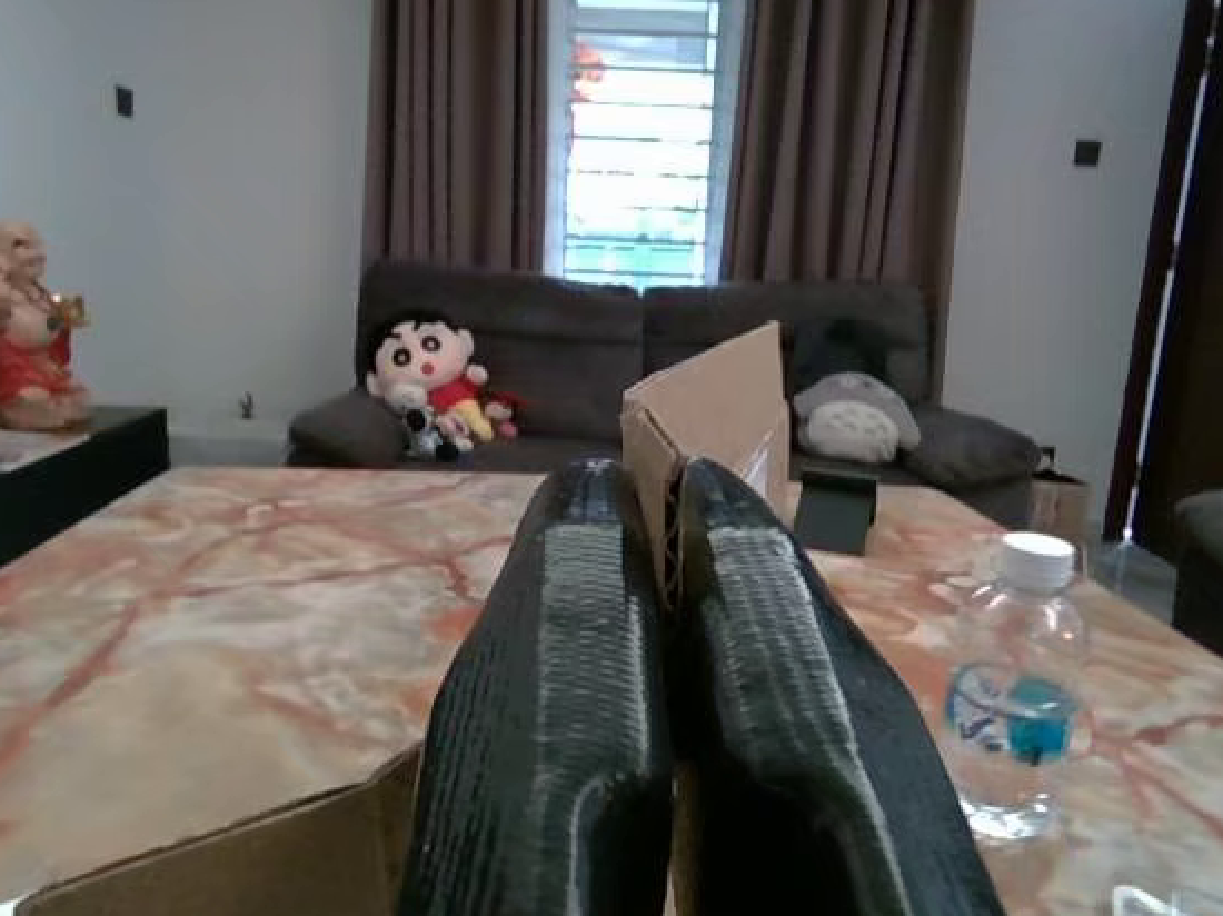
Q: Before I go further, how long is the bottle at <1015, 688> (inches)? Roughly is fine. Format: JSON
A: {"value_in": 6}
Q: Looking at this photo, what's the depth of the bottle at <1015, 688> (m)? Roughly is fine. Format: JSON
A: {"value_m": 0.40}
